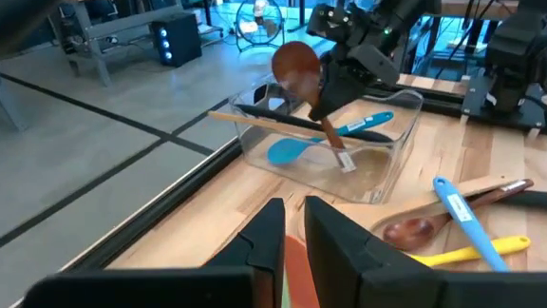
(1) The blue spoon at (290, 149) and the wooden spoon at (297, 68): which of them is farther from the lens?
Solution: The blue spoon
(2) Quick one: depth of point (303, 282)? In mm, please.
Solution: 274 millimeters
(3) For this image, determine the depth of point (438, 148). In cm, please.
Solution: 52 centimeters
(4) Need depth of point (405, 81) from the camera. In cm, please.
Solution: 74 centimeters
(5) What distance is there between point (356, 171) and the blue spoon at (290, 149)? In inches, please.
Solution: 4 inches
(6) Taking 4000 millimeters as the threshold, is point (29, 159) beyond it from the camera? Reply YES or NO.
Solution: NO
